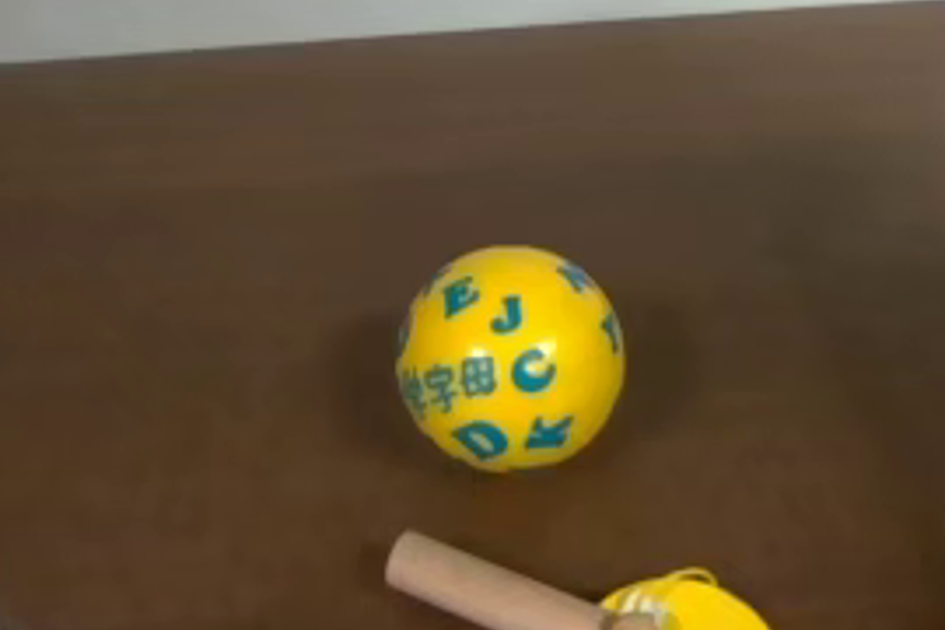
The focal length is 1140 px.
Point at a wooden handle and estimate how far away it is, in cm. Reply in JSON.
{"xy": [439, 575], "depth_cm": 28.7}
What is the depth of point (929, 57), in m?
0.564
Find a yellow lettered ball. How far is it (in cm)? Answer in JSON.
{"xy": [509, 337], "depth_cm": 32.1}
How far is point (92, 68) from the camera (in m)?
0.609
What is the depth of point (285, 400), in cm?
37.1
